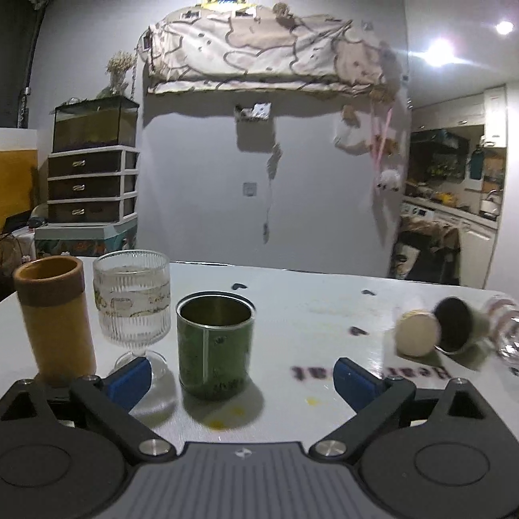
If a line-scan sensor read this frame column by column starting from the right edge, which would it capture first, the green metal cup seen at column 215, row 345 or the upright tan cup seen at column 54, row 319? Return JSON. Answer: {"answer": "the green metal cup"}
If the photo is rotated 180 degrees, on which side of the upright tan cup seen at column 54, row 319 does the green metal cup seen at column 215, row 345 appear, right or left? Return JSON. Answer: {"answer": "left"}
